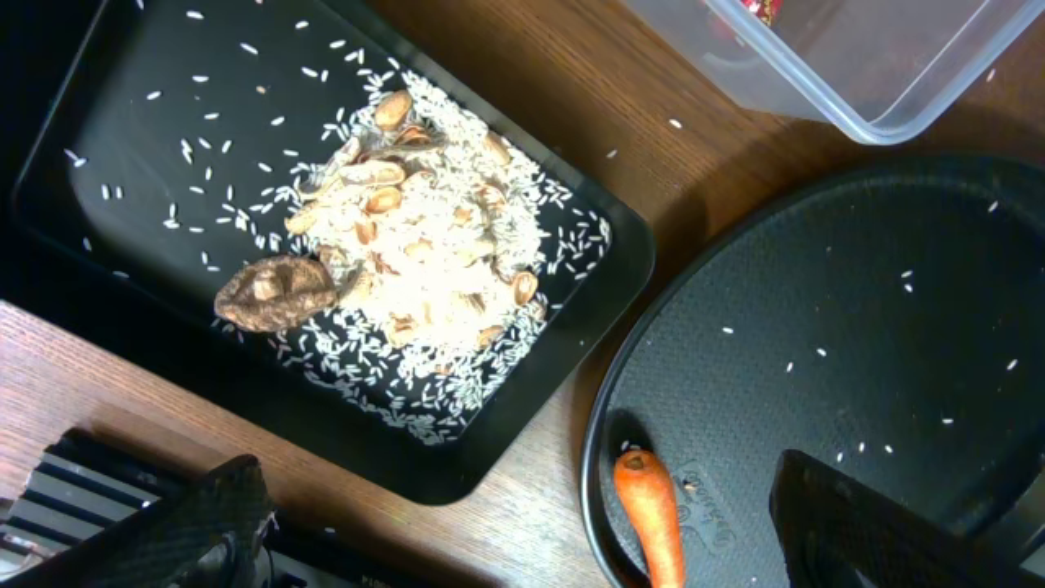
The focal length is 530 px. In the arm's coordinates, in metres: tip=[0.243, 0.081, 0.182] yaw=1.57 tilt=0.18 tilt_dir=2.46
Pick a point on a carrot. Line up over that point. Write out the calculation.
Carrot: pixel (644, 484)
Where the gripper would land: (482, 251)
Error right in the picture ≈ 0.093 m
Error up in the picture ≈ -0.143 m
Picture right, in the arm's axes = (cos(yaw), sin(yaw)) = (cos(1.57), sin(1.57)) = (0.001, 1.000)
Picture up, in the arm's axes = (-sin(yaw), cos(yaw)) = (-1.000, 0.001)
Move = error right × picture right + error up × picture up = 0.093 × (0.001, 1.000) + (-0.143) × (-1.000, 0.001) = (0.143, 0.093) m
Goal = tip + move = (0.243, 0.081) + (0.143, 0.093) = (0.386, 0.174) m
Distance to move = √(0.143² + 0.093²) = 0.171 m
Lined up already (within 0.02 m)? 0.171 ≥ 0.02, so no
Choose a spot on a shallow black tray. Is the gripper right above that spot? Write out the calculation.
Shallow black tray: pixel (142, 316)
Where the gripper would land: (482, 251)
Error right in the picture ≈ -0.166 m
Error up in the picture ≈ -0.029 m
Picture right, in the arm's axes = (cos(yaw), sin(yaw)) = (cos(1.57), sin(1.57)) = (0.001, 1.000)
Picture up, in the arm's axes = (-sin(yaw), cos(yaw)) = (-1.000, 0.001)
Move = error right × picture right + error up × picture up = -0.166 × (0.001, 1.000) + (-0.029) × (-1.000, 0.001) = (0.029, -0.166) m
Goal = tip + move = (0.243, 0.081) + (0.029, -0.166) = (0.272, -0.085) m
Distance to move = √(0.029² + (-0.166)²) = 0.169 m
Lined up (within 0.02 m)? 0.169 ≥ 0.02, so no
